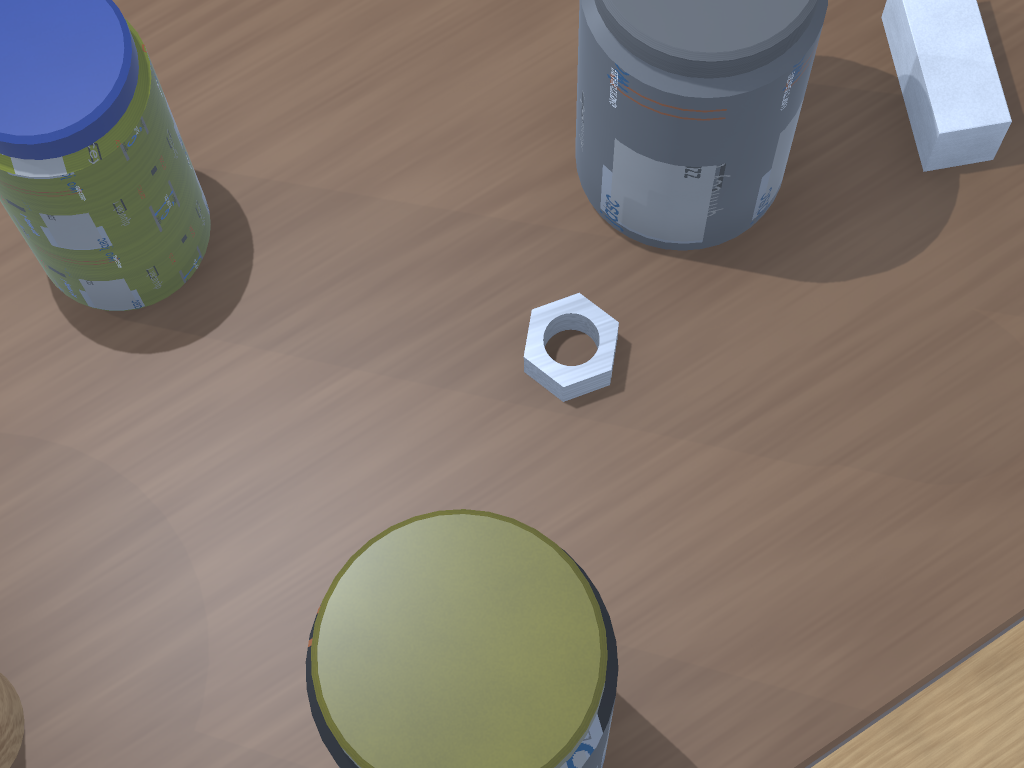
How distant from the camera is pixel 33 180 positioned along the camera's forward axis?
625 mm

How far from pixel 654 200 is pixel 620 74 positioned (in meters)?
0.08

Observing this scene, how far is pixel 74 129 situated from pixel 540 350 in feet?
0.63

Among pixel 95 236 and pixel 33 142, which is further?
pixel 95 236

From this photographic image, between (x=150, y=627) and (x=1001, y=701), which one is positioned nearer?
(x=150, y=627)

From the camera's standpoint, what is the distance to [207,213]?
29.07 inches

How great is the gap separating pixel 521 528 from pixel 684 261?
0.22 meters

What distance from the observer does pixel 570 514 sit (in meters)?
0.71

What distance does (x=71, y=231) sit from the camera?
0.66 metres

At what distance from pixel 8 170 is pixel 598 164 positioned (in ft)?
0.68

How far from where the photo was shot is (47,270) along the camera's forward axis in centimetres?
71.9

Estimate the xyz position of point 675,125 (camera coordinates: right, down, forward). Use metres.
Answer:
(0.053, -0.084, 0.642)

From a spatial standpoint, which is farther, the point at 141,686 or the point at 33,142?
the point at 141,686

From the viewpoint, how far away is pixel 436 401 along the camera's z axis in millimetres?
726

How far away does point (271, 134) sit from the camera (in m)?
0.76

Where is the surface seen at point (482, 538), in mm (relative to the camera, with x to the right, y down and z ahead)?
(-8, 43, 553)

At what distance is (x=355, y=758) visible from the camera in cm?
53.5

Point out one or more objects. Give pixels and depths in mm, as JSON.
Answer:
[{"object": "jar", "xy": [462, 651], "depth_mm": 543}, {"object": "block", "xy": [947, 80], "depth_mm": 728}]
